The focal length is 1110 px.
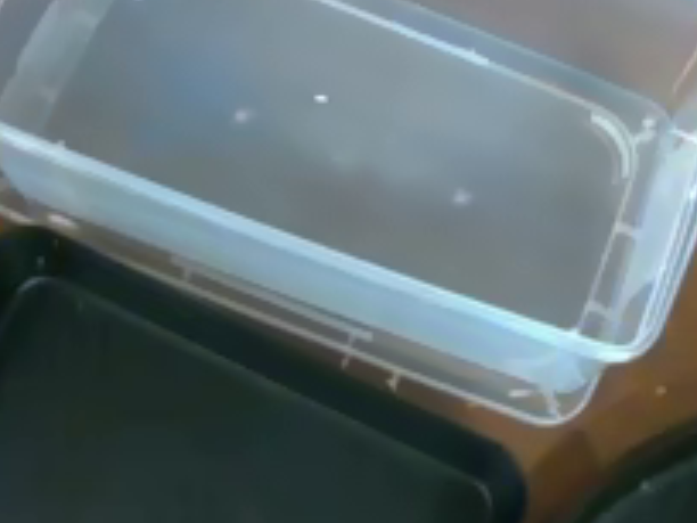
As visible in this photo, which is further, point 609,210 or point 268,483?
point 609,210

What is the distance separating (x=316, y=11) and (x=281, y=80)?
0.149ft

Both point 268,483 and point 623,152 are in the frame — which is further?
point 623,152

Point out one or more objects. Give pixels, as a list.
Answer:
- clear tub [346, 100]

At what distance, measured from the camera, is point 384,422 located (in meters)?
0.525

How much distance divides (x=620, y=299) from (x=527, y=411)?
76 millimetres

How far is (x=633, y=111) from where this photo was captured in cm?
58.6

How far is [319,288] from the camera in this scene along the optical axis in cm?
50.3

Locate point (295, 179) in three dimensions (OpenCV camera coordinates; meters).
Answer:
(-0.025, -0.040, 0.574)

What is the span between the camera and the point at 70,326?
1.780 ft

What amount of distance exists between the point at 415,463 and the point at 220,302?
0.123 meters

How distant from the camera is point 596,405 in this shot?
537 mm

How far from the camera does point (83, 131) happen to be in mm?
581

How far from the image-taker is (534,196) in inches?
22.62

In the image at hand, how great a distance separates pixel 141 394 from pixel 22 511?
0.245ft

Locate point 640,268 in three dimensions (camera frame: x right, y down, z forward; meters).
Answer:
(0.130, 0.003, 0.485)

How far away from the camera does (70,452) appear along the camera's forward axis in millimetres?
518
